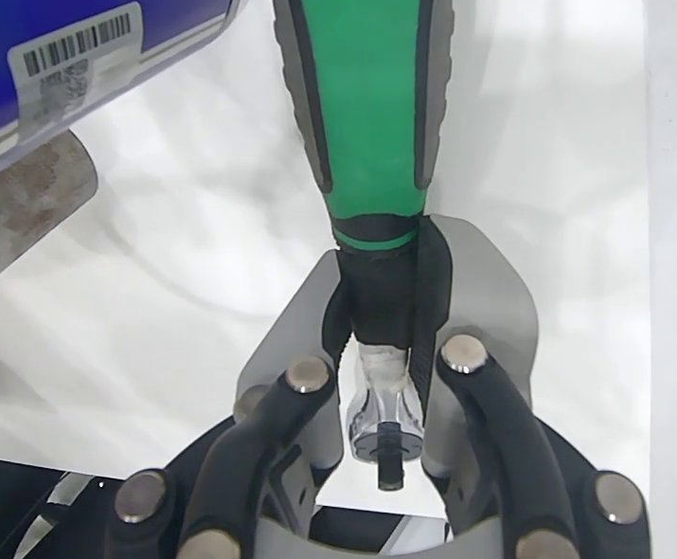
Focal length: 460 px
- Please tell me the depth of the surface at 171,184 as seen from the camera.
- roughly 5.9 inches
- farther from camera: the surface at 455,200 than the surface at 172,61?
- yes
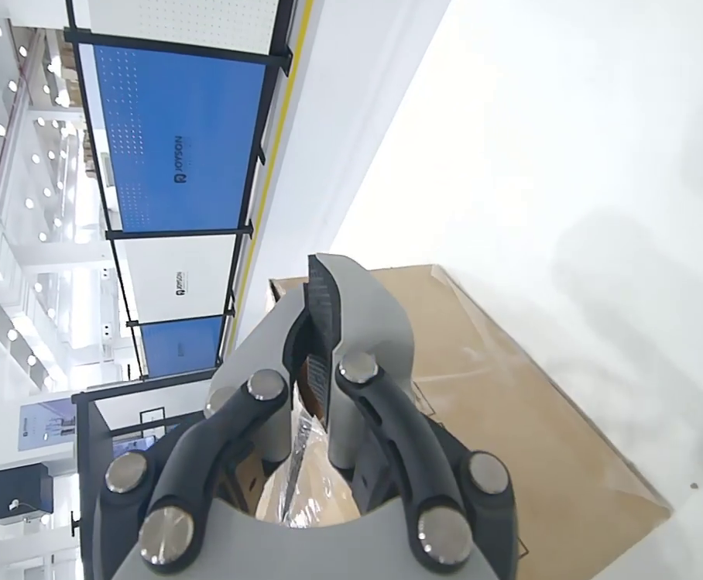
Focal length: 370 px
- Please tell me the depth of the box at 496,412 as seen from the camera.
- roughly 9.8 inches
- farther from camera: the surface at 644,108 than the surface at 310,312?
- yes
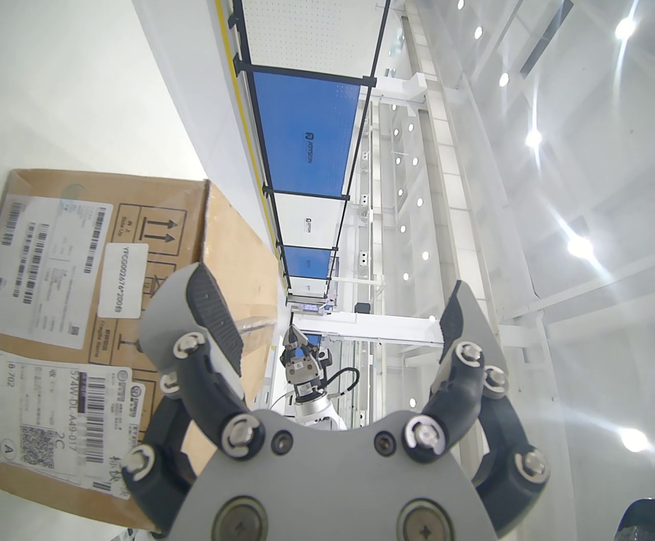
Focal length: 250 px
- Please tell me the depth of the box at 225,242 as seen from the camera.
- roughly 8.2 inches
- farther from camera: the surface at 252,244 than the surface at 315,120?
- no
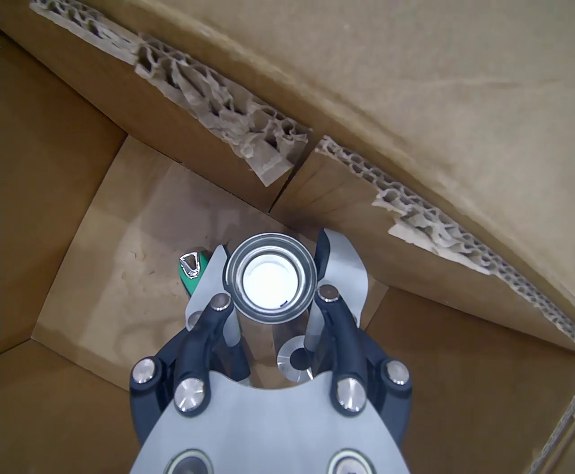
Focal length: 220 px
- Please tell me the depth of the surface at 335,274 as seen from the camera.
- roughly 3.9 inches
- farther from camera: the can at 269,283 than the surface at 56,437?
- no
